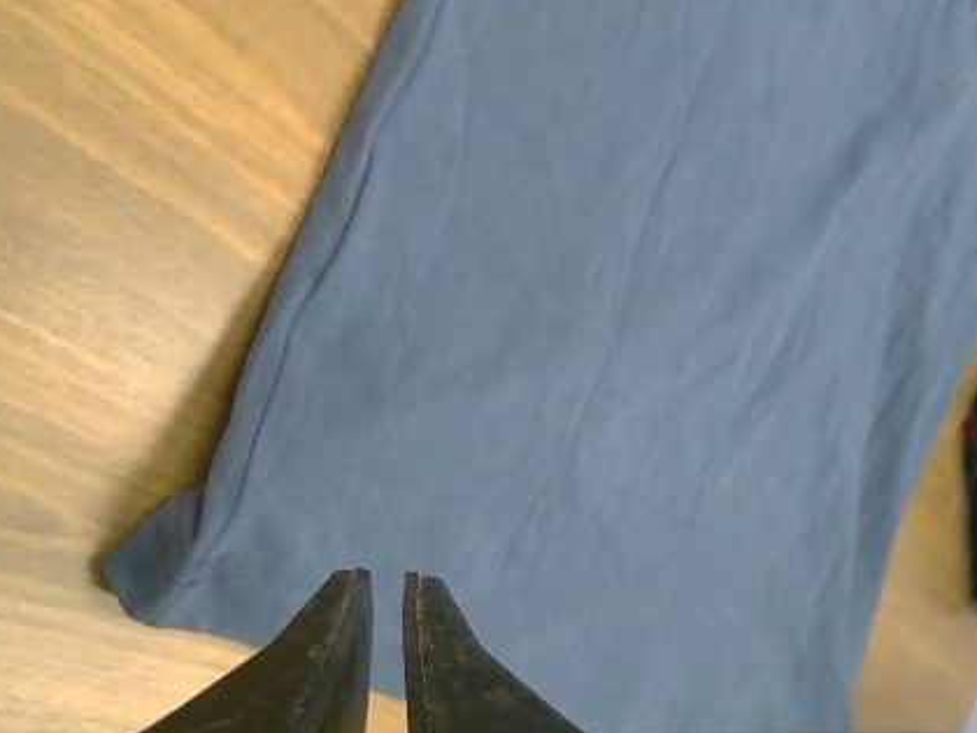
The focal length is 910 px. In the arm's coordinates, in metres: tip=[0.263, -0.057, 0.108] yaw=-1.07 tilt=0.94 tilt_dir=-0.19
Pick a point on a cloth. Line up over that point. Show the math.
Cloth: pixel (682, 196)
Going straight down, the gripper lands at: (126, 490)
Error right in the picture ≈ 0.229 m
Error up in the picture ≈ 0.082 m
Picture right, in the arm's axes = (cos(yaw), sin(yaw)) = (cos(-1.07), sin(-1.07)) = (0.480, -0.877)
Picture up, in the arm's axes = (-sin(yaw), cos(yaw)) = (0.877, 0.480)
Move = error right × picture right + error up × picture up = 0.229 × (0.480, -0.877) + 0.082 × (0.877, 0.480) = (0.182, -0.161) m
Goal = tip + move = (0.263, -0.057) + (0.182, -0.161) = (0.445, -0.218) m
Length of the move = √(0.182² + (-0.161)²) = 0.243 m
Lined up before moving (within 0.02 m)? 0.243 ≥ 0.02, so no
